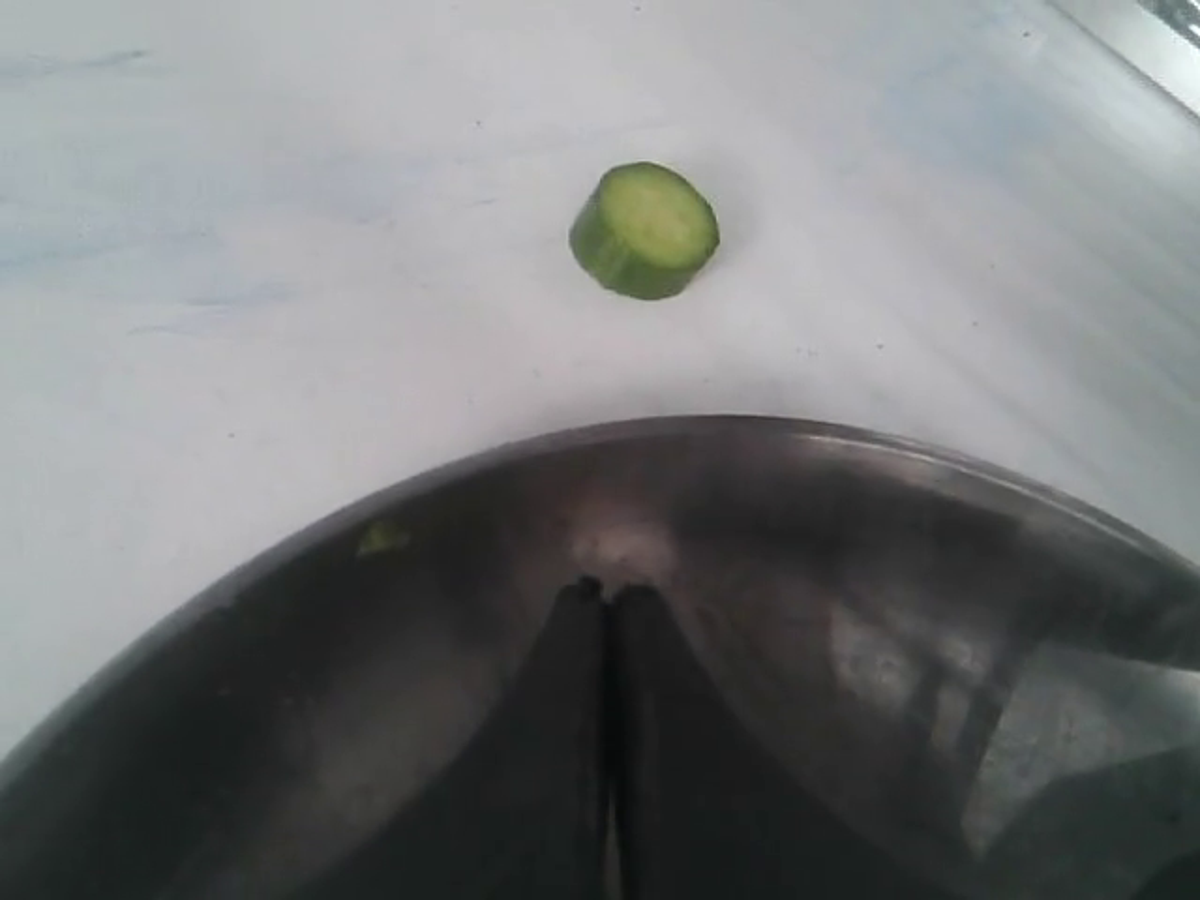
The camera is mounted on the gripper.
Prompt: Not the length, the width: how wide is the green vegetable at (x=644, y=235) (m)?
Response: approximately 0.025 m

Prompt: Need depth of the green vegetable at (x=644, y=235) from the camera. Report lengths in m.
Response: approximately 0.180 m

